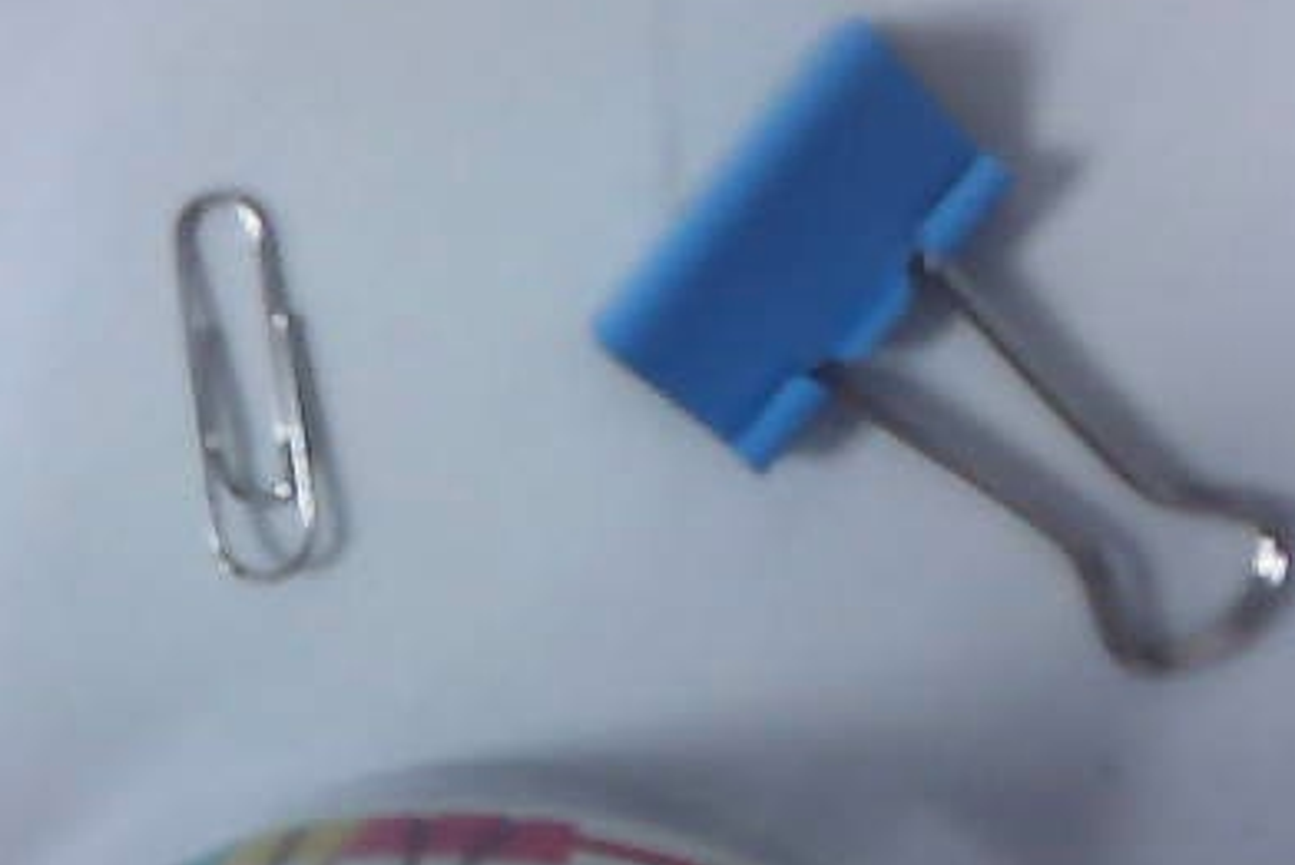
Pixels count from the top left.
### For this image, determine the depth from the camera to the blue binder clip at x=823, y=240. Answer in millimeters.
roughly 97 millimeters

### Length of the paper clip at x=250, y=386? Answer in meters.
roughly 0.028 meters

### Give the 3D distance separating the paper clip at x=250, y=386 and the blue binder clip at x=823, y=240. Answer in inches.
roughly 1.7 inches

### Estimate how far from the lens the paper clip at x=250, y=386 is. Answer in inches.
roughly 4.3 inches

